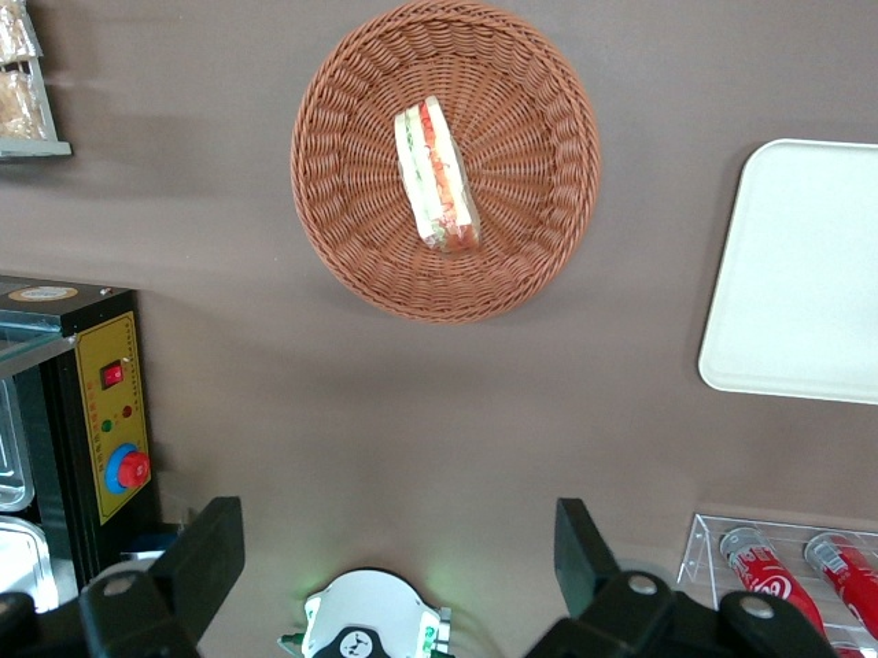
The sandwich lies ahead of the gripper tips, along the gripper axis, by 32.5 cm.
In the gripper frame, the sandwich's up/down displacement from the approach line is 13.8 cm up.
